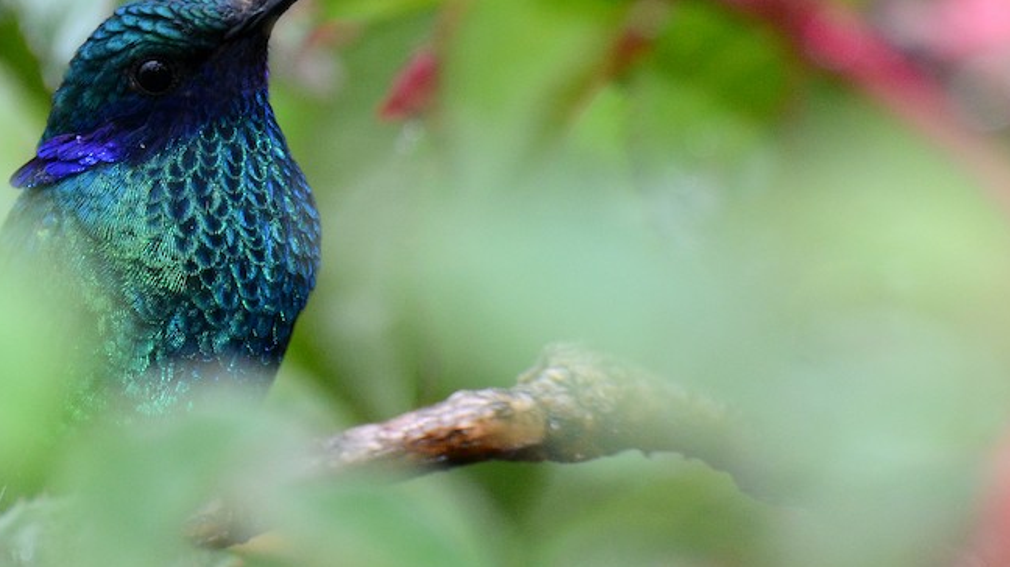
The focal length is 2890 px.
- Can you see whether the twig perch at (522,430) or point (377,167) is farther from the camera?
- point (377,167)
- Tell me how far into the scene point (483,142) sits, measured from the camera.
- ~313 mm
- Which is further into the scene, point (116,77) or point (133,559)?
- point (116,77)
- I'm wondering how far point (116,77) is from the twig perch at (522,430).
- ~144 mm
